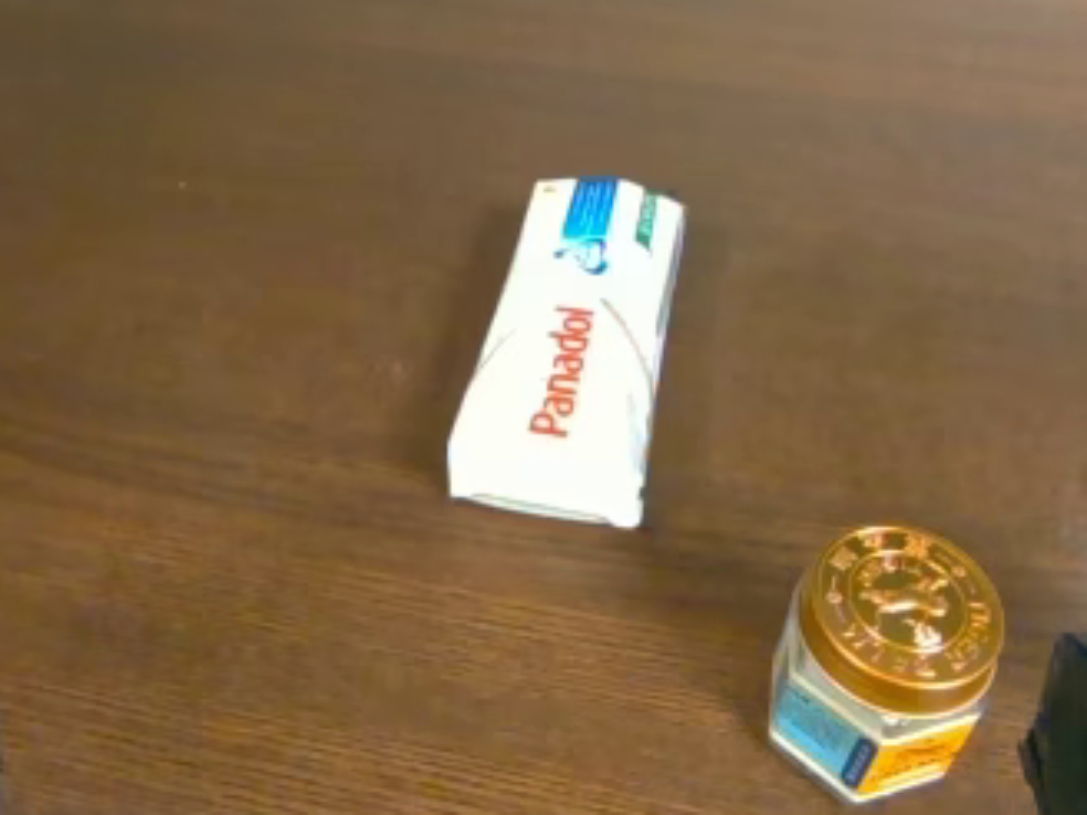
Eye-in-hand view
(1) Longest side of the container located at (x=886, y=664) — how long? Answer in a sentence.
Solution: Taking its longest dimension, the container located at (x=886, y=664) measures about 6.0cm.
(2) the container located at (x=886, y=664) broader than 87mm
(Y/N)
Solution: N
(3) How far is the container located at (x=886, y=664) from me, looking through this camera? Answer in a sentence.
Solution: Seen from the camera, the container located at (x=886, y=664) lies at a depth of 20.6cm.
